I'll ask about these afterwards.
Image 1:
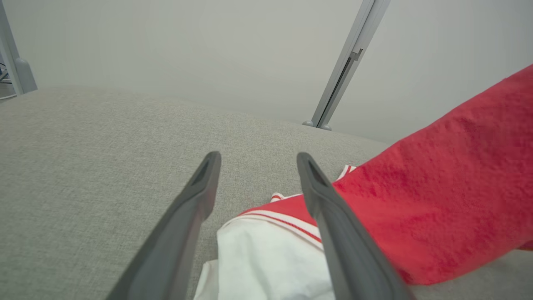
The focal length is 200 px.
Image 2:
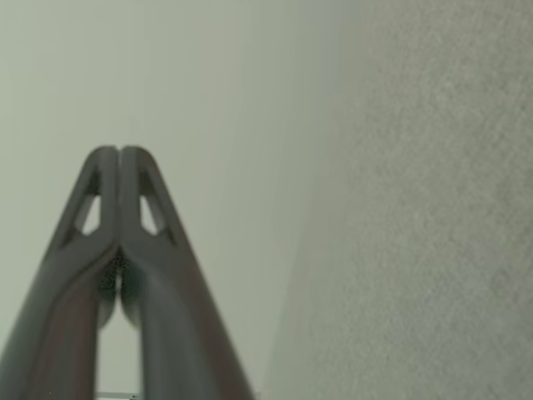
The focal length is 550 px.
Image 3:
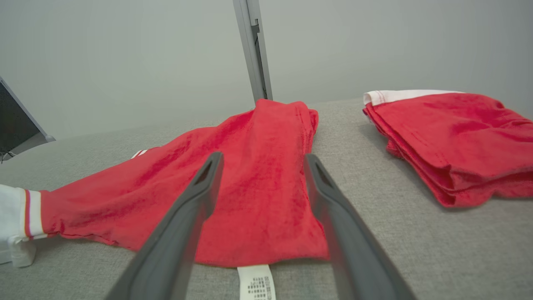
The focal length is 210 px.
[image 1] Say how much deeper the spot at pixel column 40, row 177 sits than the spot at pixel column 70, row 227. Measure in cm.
Approx. 2.8 centimeters.
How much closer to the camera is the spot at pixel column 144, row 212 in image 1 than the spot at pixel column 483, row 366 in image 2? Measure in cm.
7.0 centimeters.
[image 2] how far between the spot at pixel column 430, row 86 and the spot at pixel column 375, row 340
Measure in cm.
Approx. 14.8 centimeters.
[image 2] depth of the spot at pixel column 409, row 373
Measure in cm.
Approx. 30.6 centimeters.
